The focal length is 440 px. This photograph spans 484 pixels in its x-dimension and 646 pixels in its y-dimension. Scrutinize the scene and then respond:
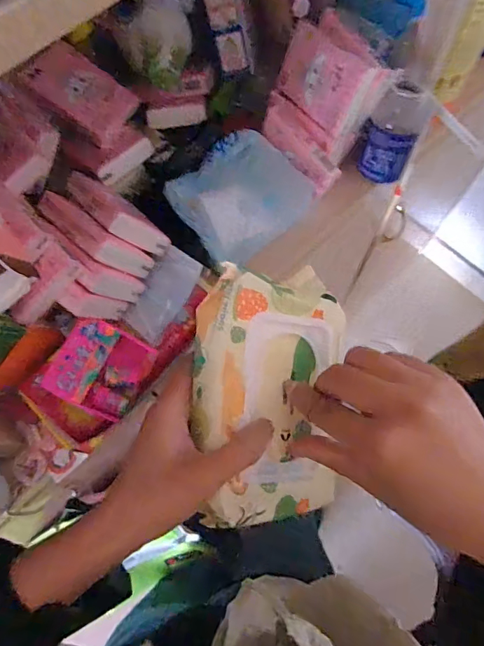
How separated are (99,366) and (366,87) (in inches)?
14.54

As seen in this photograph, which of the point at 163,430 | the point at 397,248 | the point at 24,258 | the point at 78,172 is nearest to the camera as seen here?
the point at 163,430

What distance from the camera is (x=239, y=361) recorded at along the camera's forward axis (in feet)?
0.806

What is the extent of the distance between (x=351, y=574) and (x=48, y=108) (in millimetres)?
1196

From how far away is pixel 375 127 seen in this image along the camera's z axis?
18.55 inches

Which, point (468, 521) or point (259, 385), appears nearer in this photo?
point (468, 521)

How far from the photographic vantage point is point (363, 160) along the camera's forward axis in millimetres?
506

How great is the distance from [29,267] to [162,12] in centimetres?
32.8

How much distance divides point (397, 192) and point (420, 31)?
234mm

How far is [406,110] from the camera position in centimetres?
45.6

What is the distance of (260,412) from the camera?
248 mm

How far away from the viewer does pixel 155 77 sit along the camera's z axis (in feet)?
1.548

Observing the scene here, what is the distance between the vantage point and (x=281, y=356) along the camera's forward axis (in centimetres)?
25.9

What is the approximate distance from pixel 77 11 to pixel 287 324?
180 millimetres

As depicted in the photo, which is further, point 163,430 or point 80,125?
point 80,125

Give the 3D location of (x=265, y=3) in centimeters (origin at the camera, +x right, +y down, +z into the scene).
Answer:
(2.6, -35.2, 48.2)

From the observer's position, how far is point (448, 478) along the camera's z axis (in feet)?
0.600

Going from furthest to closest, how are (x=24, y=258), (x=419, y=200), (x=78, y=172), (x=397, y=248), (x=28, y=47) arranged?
1. (x=397, y=248)
2. (x=419, y=200)
3. (x=78, y=172)
4. (x=24, y=258)
5. (x=28, y=47)

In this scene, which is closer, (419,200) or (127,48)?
(127,48)

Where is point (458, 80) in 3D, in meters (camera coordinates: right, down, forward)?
(0.249, -0.279, 0.507)

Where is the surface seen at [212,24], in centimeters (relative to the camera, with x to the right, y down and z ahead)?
(-3.3, -33.3, 48.6)

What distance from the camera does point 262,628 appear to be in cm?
34.4

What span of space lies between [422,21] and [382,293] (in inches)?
40.82
